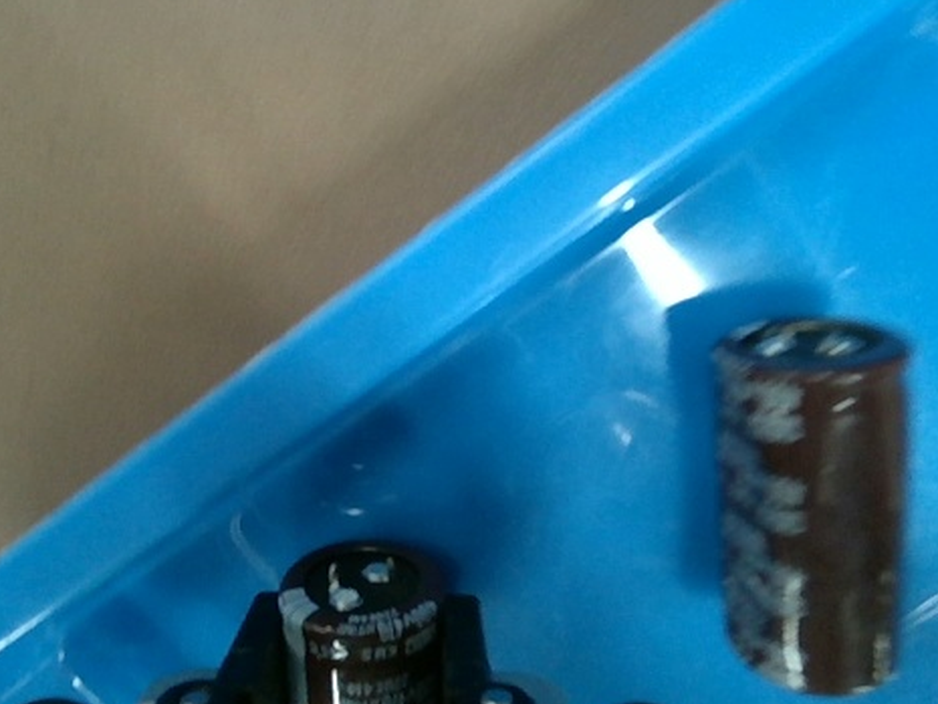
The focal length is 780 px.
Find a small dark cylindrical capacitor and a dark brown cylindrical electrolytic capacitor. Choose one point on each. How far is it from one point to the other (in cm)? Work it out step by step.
Small dark cylindrical capacitor: pixel (360, 604), depth ≈ 14.0 cm
Dark brown cylindrical electrolytic capacitor: pixel (813, 392), depth ≈ 12.0 cm
Gap in the image plane ≈ 8.1 cm
Depth gap = 14.0 - 12.0 = 2.0 cm
Straight-line distance = sqrt(gap in the image plane^2 + depth gap^2) = sqrt(8.1^2 + 2.0^2) = 8.3 cm
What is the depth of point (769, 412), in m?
0.12
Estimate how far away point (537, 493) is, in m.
0.15
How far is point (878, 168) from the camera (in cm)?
13.3
